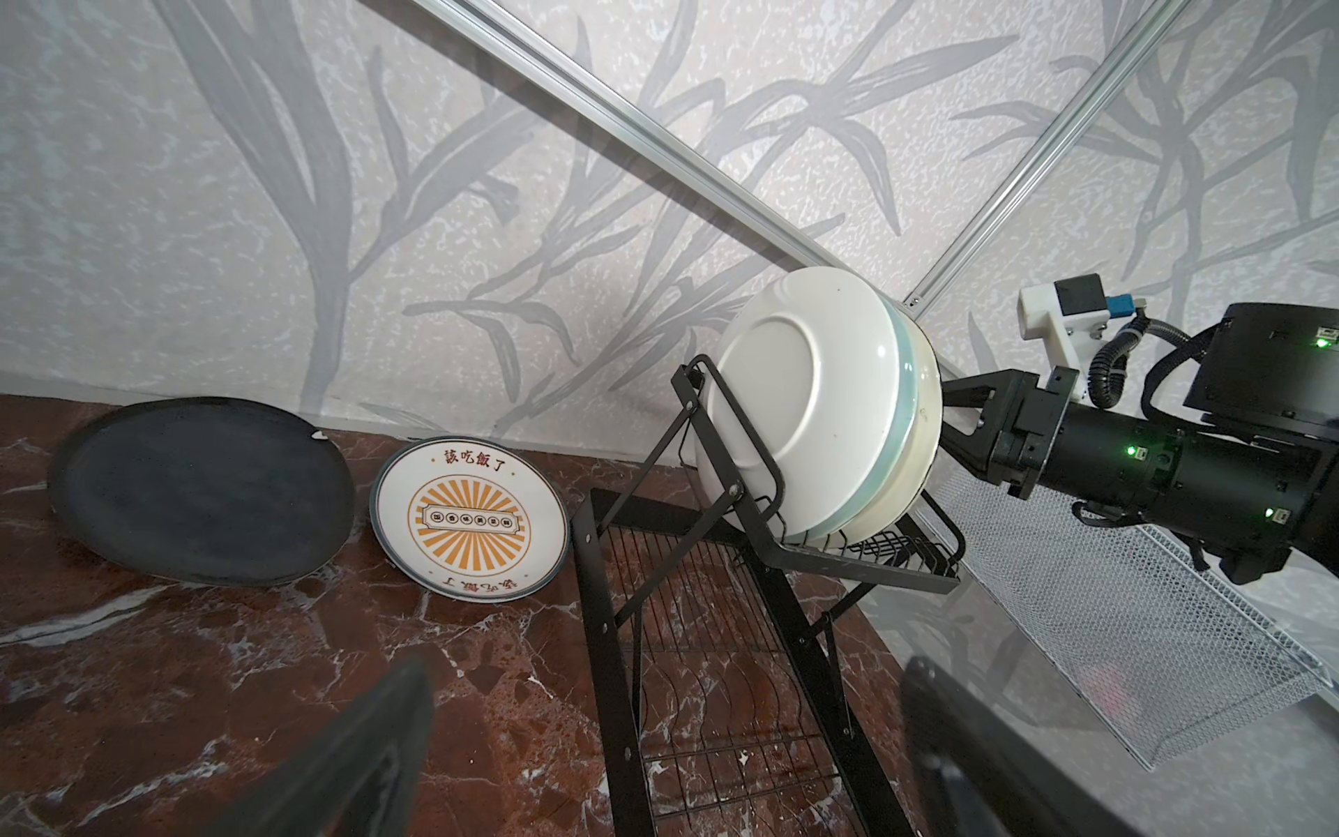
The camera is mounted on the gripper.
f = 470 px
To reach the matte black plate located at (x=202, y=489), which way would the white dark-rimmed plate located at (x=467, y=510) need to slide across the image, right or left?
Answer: left
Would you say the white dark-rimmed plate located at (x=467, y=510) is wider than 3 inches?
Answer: Yes
